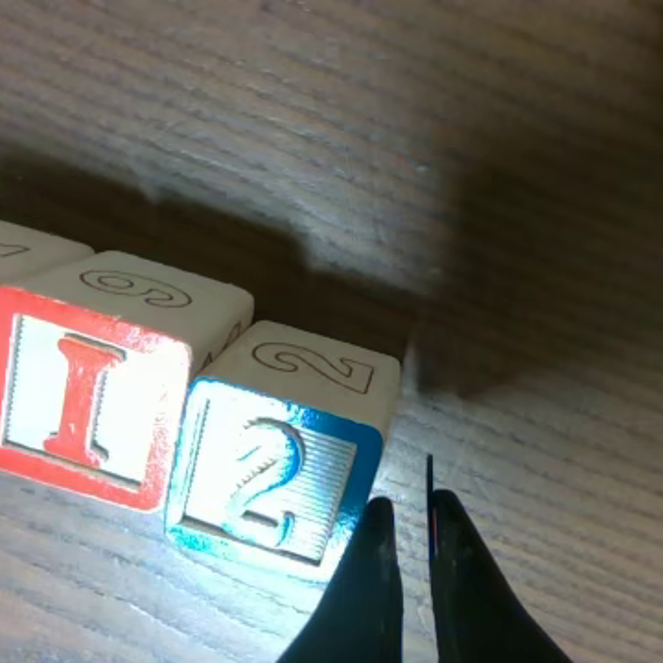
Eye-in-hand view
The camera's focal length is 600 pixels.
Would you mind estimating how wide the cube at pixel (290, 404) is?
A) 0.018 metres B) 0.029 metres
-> B) 0.029 metres
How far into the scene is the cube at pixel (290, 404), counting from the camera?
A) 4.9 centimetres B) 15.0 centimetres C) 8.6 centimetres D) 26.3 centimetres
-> C) 8.6 centimetres
